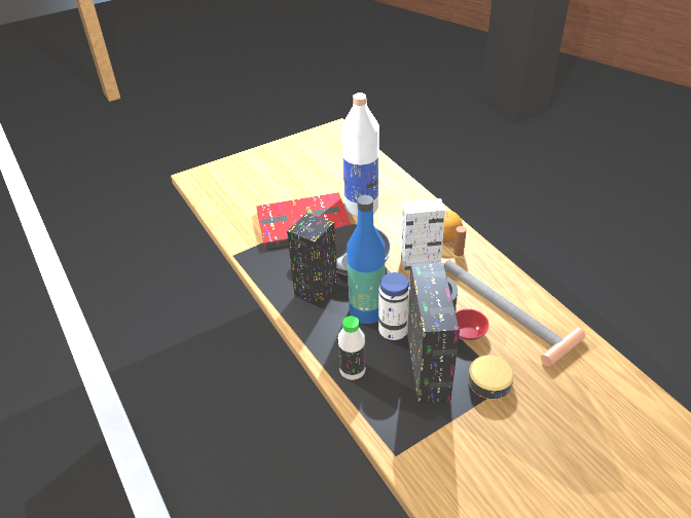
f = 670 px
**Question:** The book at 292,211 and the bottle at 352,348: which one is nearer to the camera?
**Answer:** the bottle

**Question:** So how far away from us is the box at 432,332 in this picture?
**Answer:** 1.1 meters

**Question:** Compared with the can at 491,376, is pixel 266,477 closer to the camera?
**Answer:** no

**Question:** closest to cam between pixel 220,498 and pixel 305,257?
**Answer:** pixel 305,257

